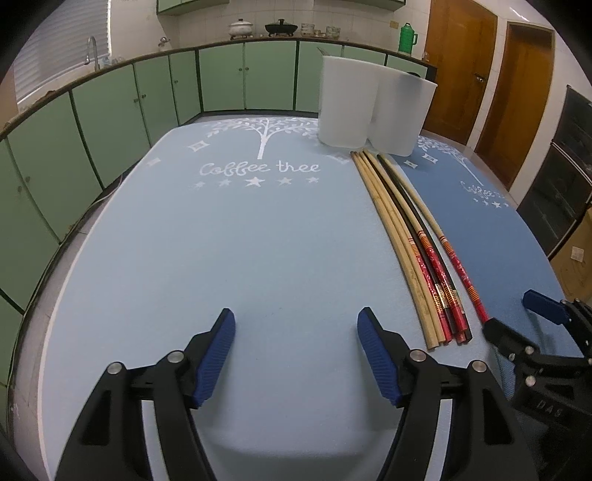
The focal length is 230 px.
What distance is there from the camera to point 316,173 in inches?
8.89

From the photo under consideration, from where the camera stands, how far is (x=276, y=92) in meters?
1.653

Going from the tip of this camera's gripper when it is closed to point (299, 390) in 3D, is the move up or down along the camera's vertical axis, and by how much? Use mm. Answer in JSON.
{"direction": "down", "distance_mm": 37}

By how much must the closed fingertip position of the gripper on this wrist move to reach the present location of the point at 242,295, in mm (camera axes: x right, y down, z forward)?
(-33, -8, 5)

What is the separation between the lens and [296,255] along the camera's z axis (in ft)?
0.516

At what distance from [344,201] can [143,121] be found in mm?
1623

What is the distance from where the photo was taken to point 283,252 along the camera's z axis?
0.158 m

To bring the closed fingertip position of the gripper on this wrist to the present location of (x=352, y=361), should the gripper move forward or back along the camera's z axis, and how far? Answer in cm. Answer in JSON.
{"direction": "back", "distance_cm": 1.8}

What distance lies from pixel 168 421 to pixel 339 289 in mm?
120

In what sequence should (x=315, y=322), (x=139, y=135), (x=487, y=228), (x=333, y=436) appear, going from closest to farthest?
(x=333, y=436)
(x=315, y=322)
(x=487, y=228)
(x=139, y=135)

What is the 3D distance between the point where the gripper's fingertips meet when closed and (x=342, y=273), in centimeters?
4.2

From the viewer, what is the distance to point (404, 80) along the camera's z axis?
188 mm

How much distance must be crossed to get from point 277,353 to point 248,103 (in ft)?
7.281

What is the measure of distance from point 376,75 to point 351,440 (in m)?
0.323

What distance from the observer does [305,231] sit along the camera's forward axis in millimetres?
172

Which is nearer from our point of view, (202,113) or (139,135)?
(139,135)

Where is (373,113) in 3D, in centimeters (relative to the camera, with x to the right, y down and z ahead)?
(10.0, -17.9, 24.4)

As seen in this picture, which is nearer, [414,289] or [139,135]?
[414,289]

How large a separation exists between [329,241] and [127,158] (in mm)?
1552

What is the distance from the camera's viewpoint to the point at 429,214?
19.2 centimetres

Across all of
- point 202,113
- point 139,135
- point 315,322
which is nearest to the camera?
point 315,322

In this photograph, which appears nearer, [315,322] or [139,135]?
[315,322]

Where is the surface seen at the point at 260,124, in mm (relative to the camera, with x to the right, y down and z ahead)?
(-56, -198, 313)

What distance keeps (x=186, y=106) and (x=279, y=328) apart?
7.108ft

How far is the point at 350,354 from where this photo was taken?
11.5 centimetres

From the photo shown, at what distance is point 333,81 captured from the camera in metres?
0.204

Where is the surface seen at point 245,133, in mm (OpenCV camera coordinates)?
(-74, -172, 291)
